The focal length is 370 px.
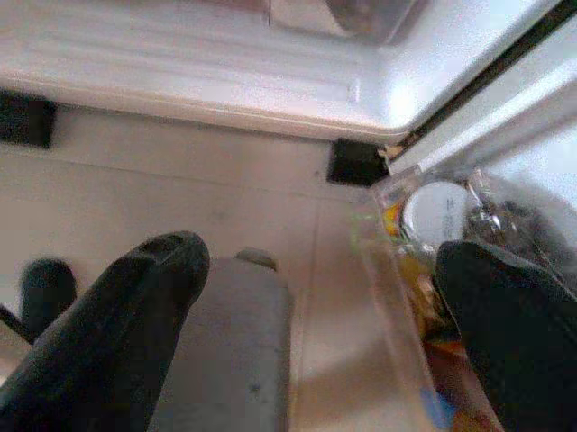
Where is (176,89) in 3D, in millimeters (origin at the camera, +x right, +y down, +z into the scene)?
(-149, -163, 484)

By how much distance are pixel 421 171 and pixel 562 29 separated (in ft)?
0.625

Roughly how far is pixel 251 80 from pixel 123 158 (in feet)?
0.723

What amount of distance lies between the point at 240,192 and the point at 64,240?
260mm

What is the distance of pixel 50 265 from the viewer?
514 millimetres

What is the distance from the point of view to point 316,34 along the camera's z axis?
0.502 m

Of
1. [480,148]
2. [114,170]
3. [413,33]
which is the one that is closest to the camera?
[480,148]

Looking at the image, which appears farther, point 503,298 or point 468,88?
point 468,88

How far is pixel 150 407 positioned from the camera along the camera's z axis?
70mm

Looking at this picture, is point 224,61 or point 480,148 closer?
point 480,148

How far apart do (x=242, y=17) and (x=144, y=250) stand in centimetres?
49.6

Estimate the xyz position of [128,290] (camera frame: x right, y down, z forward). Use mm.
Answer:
(-29, 14, 65)

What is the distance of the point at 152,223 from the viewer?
0.531 meters

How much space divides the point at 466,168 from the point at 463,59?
0.104 m

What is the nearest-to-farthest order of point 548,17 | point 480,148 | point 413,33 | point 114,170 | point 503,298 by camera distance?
point 503,298, point 548,17, point 480,148, point 413,33, point 114,170

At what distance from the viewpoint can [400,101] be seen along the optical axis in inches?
18.77

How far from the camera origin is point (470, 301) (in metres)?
0.086

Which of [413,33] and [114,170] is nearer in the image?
[413,33]

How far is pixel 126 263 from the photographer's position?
7.2 centimetres

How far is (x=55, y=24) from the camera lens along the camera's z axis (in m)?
0.467

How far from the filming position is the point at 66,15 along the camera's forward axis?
469 millimetres

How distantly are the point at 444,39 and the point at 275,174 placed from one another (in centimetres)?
28.2

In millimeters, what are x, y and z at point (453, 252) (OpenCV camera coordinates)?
(42, 10, 92)
